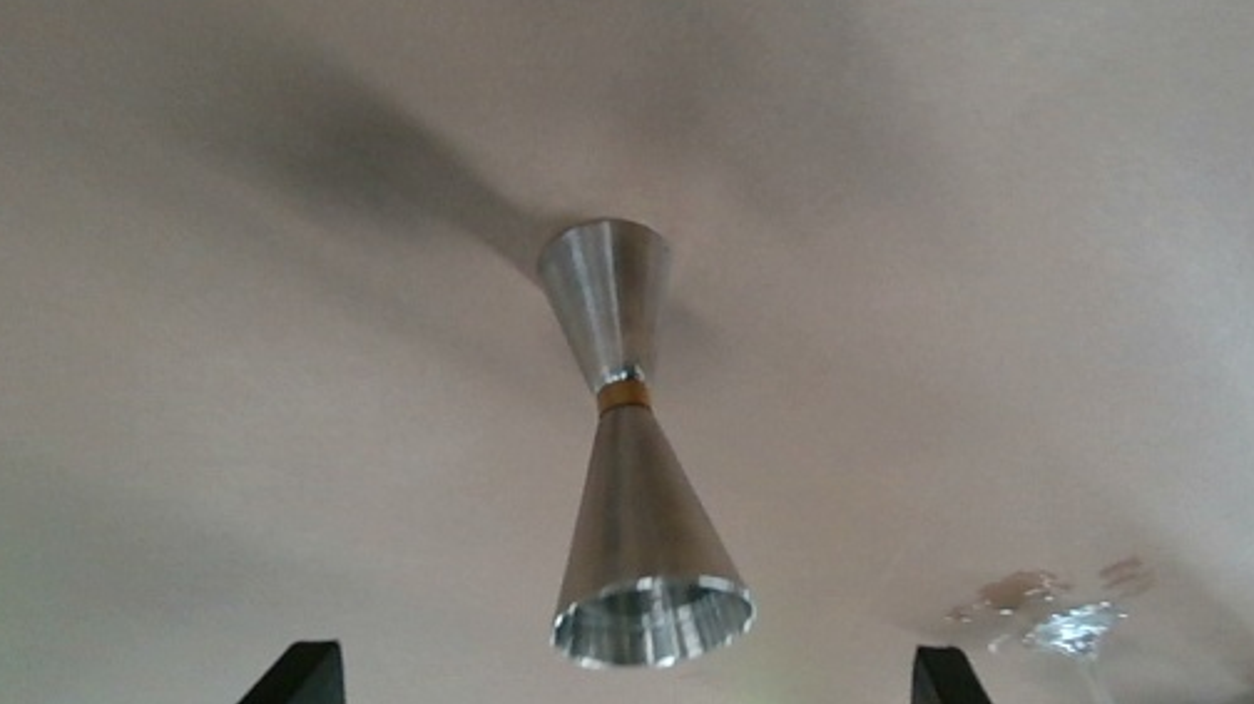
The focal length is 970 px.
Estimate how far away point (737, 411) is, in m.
0.367
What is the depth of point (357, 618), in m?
0.448
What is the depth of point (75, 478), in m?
0.329
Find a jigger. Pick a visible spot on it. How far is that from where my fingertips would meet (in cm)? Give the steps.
Where the fingertips would meet: pixel (629, 701), depth: about 16.4 cm
Jigger: pixel (630, 503), depth: about 22.2 cm
Forward = object depth - fingertip depth = 22.2 - 16.4 = 5.8 cm
Right of the fingertips: about -0.3 cm
Down from the fingertips: about -2.4 cm
Distance = sqrt(forward^2 + right^2 + down^2) = sqrt(5.8^2 + (-0.3)^2 + (-2.4)^2) = 6.3 cm
